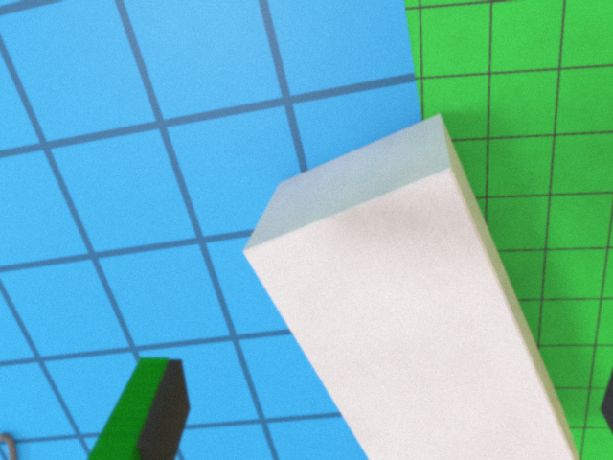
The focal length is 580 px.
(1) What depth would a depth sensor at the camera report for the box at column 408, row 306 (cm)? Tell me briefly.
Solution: I'd estimate 17.2 centimeters.
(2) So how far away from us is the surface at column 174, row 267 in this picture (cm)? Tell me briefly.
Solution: The camera is 24.8 centimeters from the surface at column 174, row 267.
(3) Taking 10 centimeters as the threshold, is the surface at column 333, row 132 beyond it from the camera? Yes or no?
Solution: Yes.
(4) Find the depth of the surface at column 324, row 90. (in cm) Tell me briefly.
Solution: It's 20.5 centimeters away.
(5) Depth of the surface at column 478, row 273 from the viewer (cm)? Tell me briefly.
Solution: Close to 16.3 centimeters.
